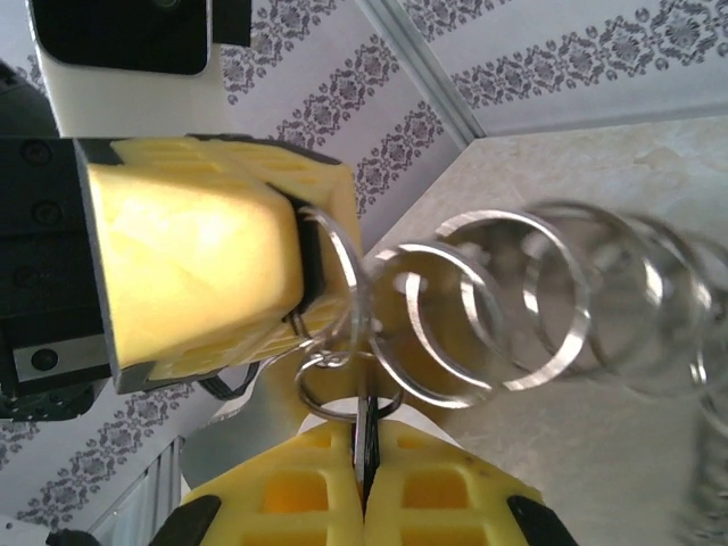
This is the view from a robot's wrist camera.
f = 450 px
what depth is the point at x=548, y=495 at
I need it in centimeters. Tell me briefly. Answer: The depth of the point at x=548, y=495 is 28.5 centimeters.
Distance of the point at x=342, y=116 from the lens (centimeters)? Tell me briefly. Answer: The distance between the lens and the point at x=342, y=116 is 73.4 centimeters.
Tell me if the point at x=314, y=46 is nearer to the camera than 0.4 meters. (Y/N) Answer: N
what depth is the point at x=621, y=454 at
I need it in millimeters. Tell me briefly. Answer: Relative to the camera, the point at x=621, y=454 sits at a depth of 273 millimeters.
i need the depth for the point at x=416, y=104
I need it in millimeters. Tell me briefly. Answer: Along the camera's viewing axis, the point at x=416, y=104 is 776 millimeters out.
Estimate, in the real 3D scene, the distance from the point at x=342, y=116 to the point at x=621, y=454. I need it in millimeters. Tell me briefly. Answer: The point at x=342, y=116 and the point at x=621, y=454 are 625 millimeters apart.
